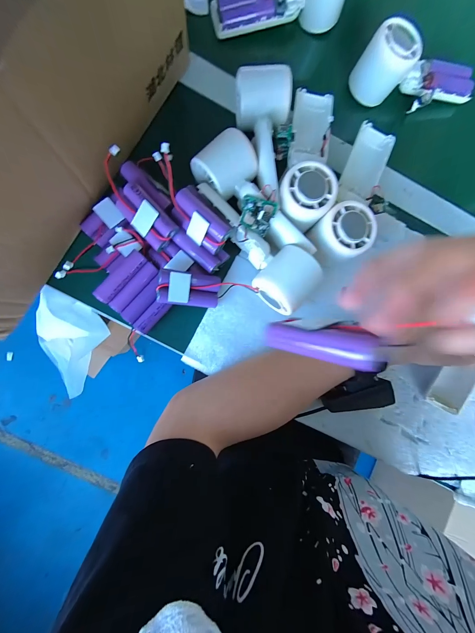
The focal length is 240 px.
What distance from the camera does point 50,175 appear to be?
0.669ft

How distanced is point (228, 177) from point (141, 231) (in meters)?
0.112

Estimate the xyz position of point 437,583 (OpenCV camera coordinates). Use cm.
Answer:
(15.2, 20.4, 18.3)

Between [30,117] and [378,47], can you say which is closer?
[30,117]

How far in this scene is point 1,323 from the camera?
24.3 centimetres

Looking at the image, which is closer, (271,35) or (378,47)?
(378,47)

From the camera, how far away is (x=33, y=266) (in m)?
0.241

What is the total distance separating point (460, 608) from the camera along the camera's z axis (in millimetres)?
169

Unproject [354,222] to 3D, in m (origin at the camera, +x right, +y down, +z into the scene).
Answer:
(0.121, -0.097, 0.260)

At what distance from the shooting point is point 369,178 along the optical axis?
0.959 ft

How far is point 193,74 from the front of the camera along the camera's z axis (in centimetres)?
31.6

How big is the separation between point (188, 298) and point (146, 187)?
0.126 metres

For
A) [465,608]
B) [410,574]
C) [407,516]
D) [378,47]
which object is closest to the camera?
[465,608]

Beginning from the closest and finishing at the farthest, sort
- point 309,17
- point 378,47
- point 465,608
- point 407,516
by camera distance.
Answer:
point 465,608
point 407,516
point 378,47
point 309,17

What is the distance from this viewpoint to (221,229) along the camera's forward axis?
25.1cm

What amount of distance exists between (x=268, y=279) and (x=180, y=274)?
9.0cm

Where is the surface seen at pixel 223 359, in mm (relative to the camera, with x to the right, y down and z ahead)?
(-17, 52, 288)

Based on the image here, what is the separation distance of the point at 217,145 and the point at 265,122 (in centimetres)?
5.6

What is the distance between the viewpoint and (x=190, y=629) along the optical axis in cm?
9.9

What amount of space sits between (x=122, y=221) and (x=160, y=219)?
0.167 ft

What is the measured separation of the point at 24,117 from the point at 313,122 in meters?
0.282

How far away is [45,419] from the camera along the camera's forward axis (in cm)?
91.7
